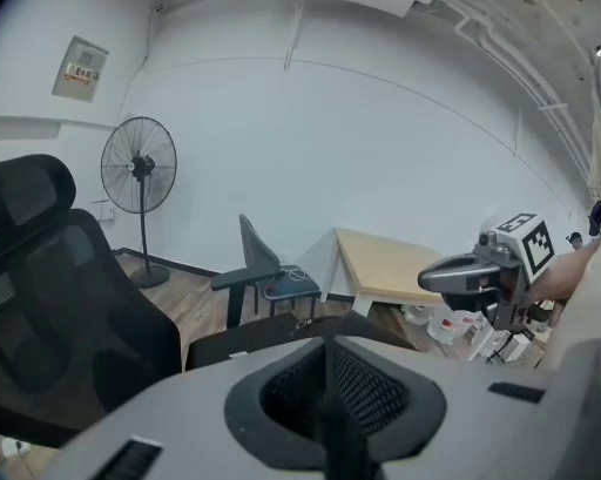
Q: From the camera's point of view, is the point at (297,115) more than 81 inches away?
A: No.
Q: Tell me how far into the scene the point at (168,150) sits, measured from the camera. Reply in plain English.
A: Depth: 46 inches.
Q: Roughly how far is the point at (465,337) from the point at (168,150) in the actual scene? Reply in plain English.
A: approx 126 inches
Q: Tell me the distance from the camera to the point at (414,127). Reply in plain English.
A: It's about 47 inches away.
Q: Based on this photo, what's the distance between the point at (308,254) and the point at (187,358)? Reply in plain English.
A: Estimated: 48 inches.
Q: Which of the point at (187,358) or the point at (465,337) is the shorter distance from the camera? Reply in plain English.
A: Going with the point at (187,358).
